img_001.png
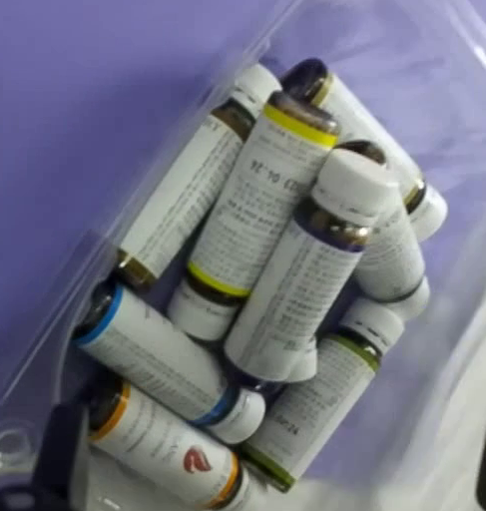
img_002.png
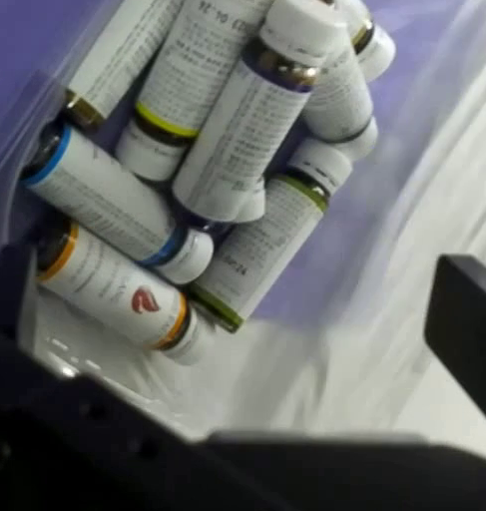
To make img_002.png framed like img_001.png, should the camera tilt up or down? up
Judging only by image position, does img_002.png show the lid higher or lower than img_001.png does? higher
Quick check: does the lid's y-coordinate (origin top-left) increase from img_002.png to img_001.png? yes
